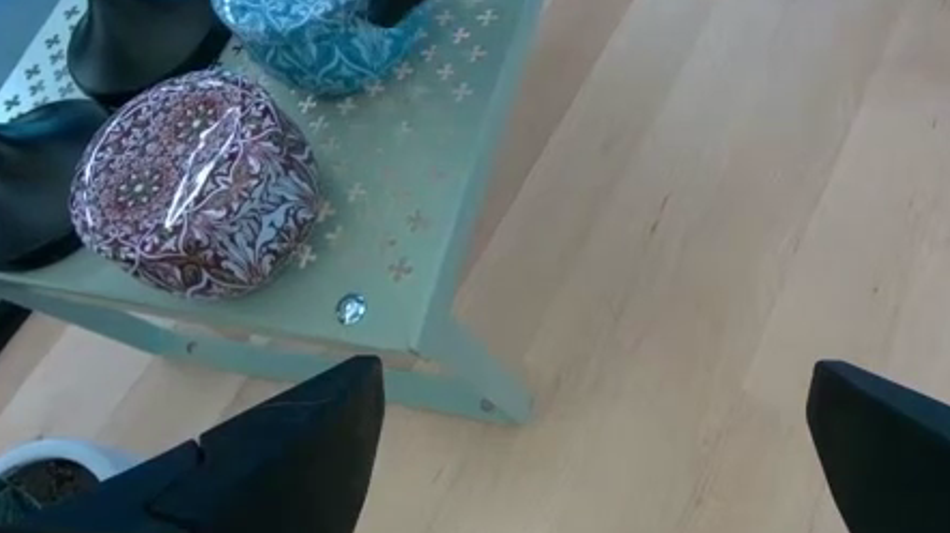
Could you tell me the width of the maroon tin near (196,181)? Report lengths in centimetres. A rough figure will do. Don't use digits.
six centimetres

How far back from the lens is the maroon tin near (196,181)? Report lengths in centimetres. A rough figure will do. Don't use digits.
eighteen centimetres

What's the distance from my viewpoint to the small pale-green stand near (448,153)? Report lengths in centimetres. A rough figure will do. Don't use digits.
twenty-two centimetres

